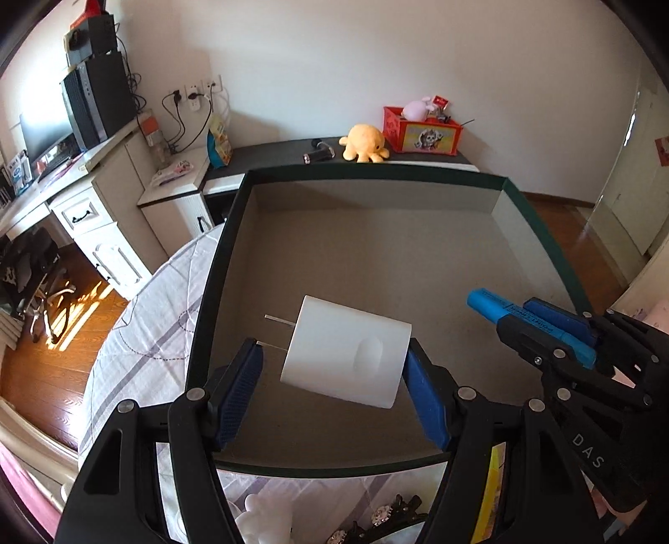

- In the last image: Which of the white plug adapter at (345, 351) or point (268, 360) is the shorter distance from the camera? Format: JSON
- {"result": "white plug adapter at (345, 351)"}
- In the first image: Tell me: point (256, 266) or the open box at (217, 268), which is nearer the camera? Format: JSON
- {"result": "open box at (217, 268)"}
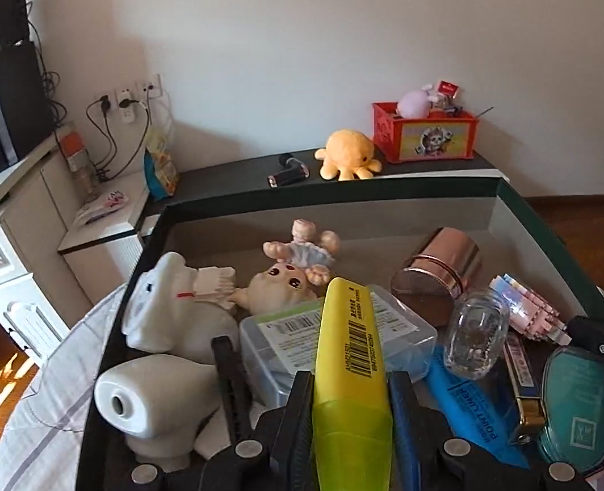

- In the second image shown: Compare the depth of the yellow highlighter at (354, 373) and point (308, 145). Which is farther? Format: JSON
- {"result": "point (308, 145)"}
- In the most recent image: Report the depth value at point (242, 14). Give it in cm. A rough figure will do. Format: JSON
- {"result_cm": 96}
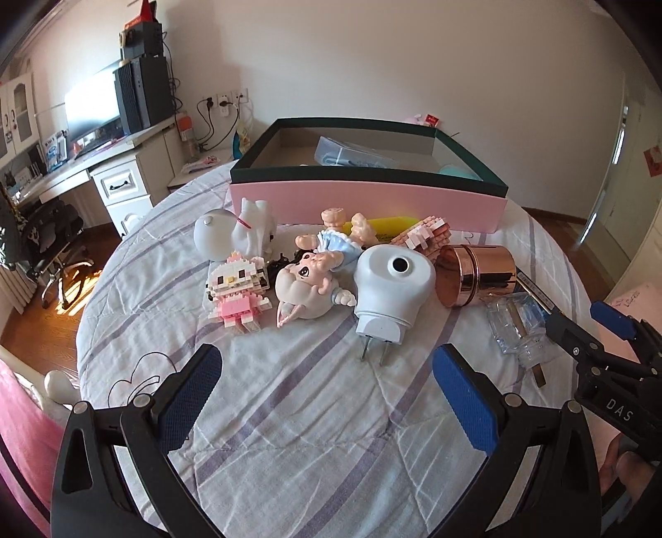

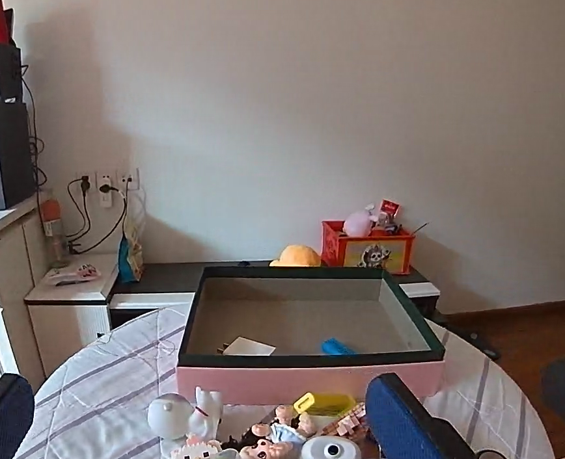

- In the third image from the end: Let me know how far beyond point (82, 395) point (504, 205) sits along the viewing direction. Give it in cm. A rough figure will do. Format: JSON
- {"result_cm": 6}
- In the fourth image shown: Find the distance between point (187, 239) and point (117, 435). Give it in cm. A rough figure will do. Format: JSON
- {"result_cm": 130}
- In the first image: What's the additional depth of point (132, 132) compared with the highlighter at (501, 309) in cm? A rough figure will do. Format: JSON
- {"result_cm": 58}
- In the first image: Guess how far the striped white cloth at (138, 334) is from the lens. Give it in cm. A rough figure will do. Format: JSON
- {"result_cm": 18}
